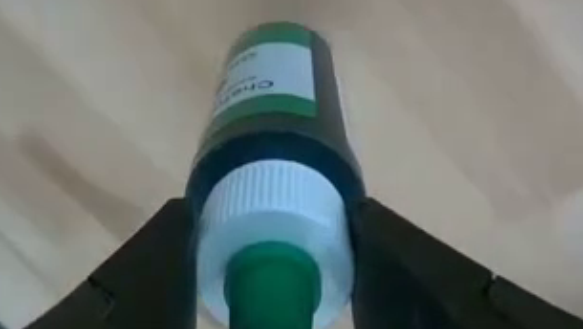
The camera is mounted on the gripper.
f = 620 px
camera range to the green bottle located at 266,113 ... 115 mm
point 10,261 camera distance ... 279 mm
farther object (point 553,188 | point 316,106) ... point 553,188
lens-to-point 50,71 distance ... 219 mm
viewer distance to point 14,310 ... 298 mm
